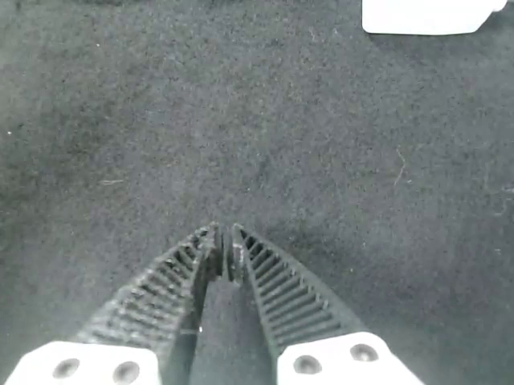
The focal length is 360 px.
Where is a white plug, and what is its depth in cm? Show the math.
Position in the image: (425, 16)
Edge pixels: (362, 17), (487, 17)
Size in the image = 487 − 362 = 125 px
Actual size ≈ 4.9 cm
Distance = focal length × actual size / size in the image = 360 × 4.9 / 125 = 14.1 cm
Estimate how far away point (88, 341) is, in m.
0.079
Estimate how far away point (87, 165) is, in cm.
15.0
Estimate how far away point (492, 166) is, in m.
0.140
